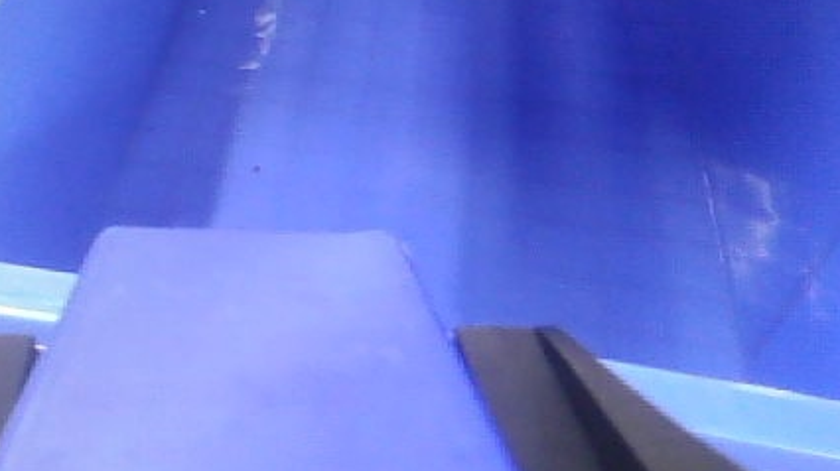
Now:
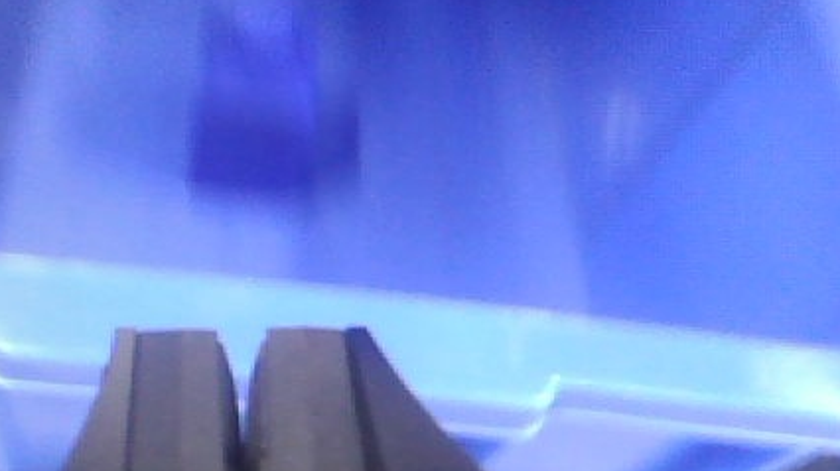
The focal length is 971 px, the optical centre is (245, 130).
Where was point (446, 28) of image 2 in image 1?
[608, 162]
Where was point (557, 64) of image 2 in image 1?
[718, 197]
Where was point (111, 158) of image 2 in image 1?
hidden
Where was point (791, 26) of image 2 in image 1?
out of view
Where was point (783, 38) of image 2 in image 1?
out of view
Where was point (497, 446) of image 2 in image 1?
out of view
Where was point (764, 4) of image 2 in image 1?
out of view
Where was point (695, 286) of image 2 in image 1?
out of view
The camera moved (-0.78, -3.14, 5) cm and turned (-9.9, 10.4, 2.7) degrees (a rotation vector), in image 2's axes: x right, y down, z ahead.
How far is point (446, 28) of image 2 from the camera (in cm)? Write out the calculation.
Same point in image 1: (608, 162)
Lens distortion: small
Without the rotation = (608, 162) rotated by (9.9, -10.4, -2.7) degrees = (417, -17)
Shift in y = -17 - 28 = -45 px
Pixels from centre = -17 - 130 = -147 px
Depth = (focal length × move down - pixels from centre × move ahead) / shift = (971 × (-3.14) - (-147) × 5) / (-45) = (-3048.94 - (-735)) / (-45) = -2313.94 / (-45) = 51.4 cm
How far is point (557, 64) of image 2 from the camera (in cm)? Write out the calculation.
Same point in image 1: (718, 197)
Lens distortion: small
Without the rotation = (718, 197) rotated by (9.9, -10.4, -2.7) degrees = (516, 12)
Shift in y = 12 - 64 = -52 px
Pixels from centre = 12 - 130 = -118 px
Depth = (focal length × move down - pixels from centre × move ahead) / shift = (971 × (-3.14) - (-118) × 5) / (-52) = (-3048.94 - (-590)) / (-52) = -2458.94 / (-52) = 47.3 cm
